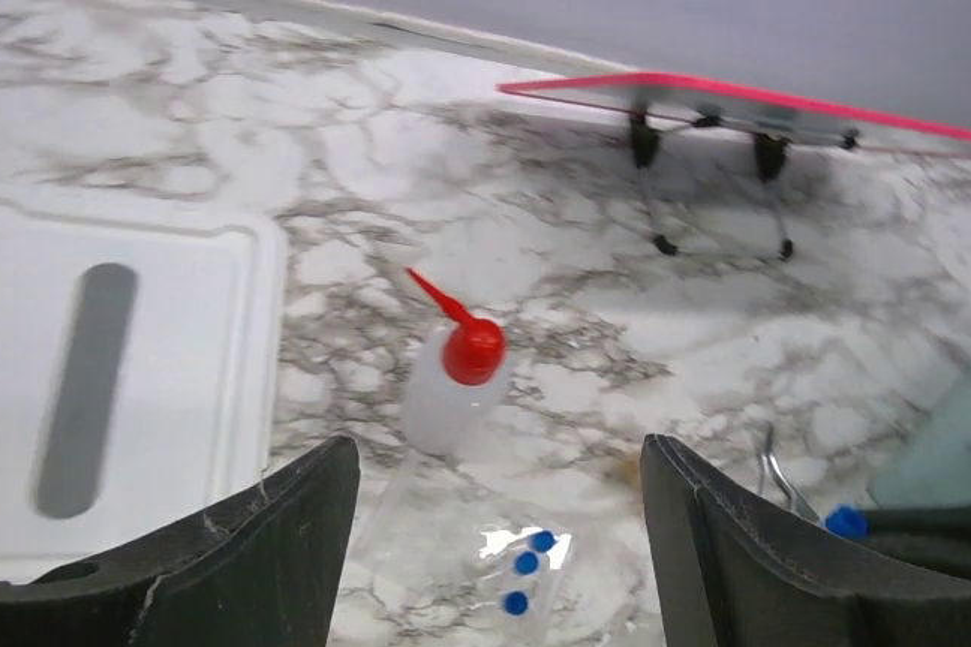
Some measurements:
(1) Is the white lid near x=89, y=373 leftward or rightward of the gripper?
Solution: Left.
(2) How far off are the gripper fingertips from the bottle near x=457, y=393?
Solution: 9.1 in.
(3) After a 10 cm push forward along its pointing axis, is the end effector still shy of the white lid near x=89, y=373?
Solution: Yes.
